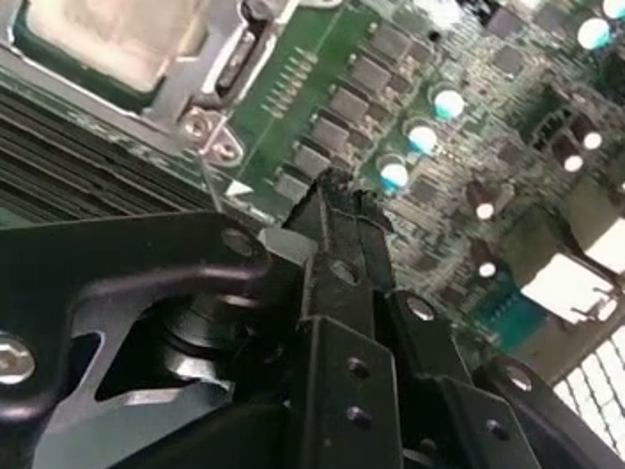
the spot at pixel (91, 397) distance from the spot at pixel (468, 464) (cm) ... 5.0
the spot at pixel (618, 464) distance from the spot at pixel (594, 393) (cm) ... 10.2
the spot at pixel (170, 365) distance from the spot at pixel (209, 292) (cm) ... 1.3
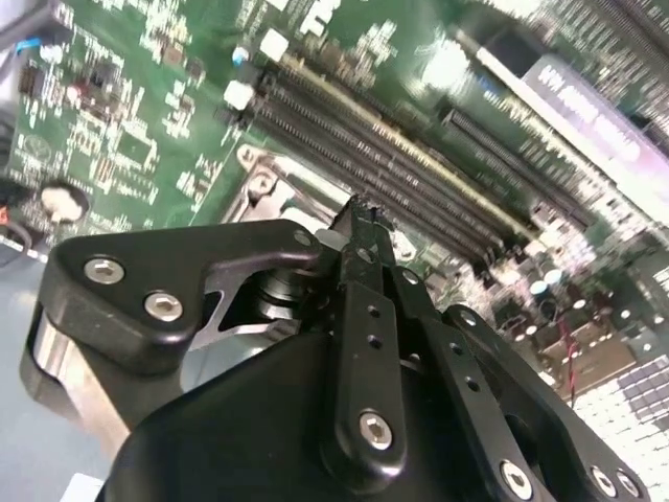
the spot at pixel (256, 287) distance from the spot at pixel (225, 129) (cm) ... 10.3
the spot at pixel (644, 144) distance from the spot at pixel (345, 219) (cm) ... 8.8
the spot at pixel (496, 449) distance from the spot at pixel (107, 305) (cm) ... 6.7
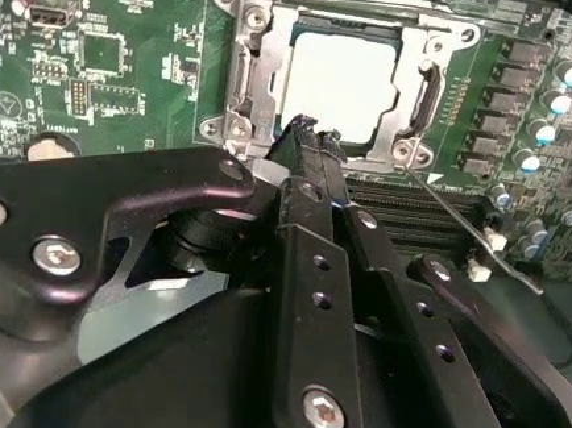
the spot at pixel (256, 339) distance from the spot at pixel (284, 418) (cm) ... 1.9
the spot at pixel (7, 332) distance from the spot at pixel (490, 310) (cm) ... 9.1
the spot at pixel (190, 216) distance from the spot at pixel (161, 360) (cm) ... 4.1
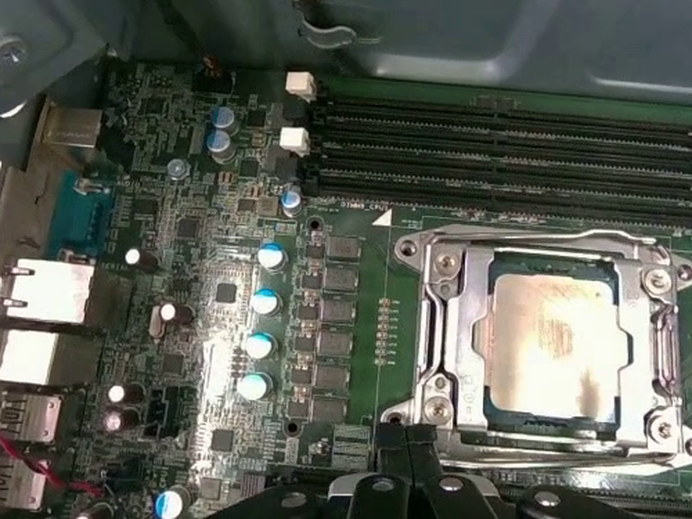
the spot at pixel (266, 197) distance from the spot at pixel (443, 316) (cm) ... 7.1
the spot at pixel (289, 93) distance from the spot at pixel (480, 180) (cm) ... 7.1
the spot at pixel (277, 25) distance from the spot at pixel (233, 75) (cm) ... 3.1
